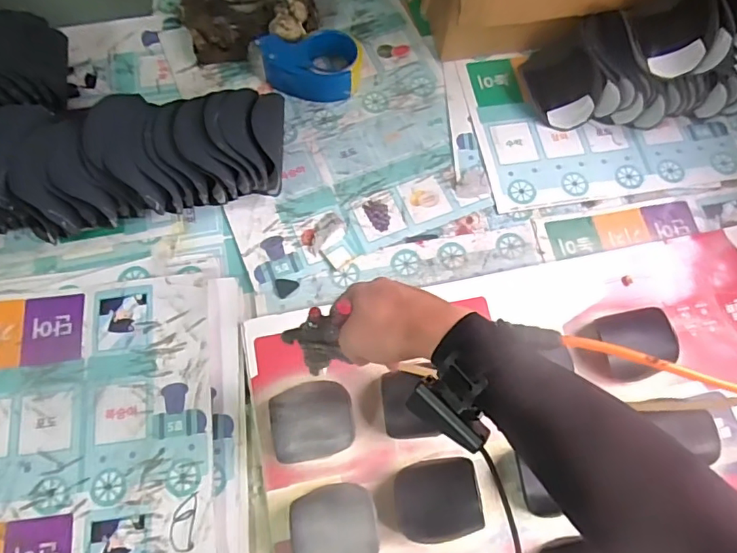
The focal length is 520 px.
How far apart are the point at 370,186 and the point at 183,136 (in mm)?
263

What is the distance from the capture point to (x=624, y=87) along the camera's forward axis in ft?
2.462

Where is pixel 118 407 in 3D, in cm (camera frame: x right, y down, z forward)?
(-29.8, 15.6, 61.8)

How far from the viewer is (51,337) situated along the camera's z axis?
0.650 metres

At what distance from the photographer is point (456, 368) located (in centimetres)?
38.3

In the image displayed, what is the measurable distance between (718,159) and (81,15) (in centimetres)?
216.7

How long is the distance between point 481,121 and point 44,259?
2.155 feet

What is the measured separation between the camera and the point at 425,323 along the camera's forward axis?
0.410 metres

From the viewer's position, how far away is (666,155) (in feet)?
2.622

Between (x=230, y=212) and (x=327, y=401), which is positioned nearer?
(x=327, y=401)

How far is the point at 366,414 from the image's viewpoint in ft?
2.057

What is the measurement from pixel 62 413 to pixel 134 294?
16.3 cm

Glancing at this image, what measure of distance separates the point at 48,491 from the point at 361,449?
1.176ft

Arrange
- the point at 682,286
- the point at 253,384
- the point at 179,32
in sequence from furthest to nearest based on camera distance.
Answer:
1. the point at 179,32
2. the point at 682,286
3. the point at 253,384

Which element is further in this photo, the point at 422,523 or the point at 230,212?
the point at 230,212

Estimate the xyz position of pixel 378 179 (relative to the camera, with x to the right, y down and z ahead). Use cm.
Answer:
(1.4, -14.2, 76.4)

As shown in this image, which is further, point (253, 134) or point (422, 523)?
point (253, 134)

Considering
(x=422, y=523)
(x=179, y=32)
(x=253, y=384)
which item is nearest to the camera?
(x=422, y=523)

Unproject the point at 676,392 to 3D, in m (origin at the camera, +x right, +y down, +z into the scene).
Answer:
(0.381, 0.143, 0.641)

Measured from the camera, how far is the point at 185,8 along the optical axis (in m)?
0.838

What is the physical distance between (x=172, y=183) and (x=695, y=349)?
0.713 m

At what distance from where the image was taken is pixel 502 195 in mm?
753

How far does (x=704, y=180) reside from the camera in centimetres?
77.8
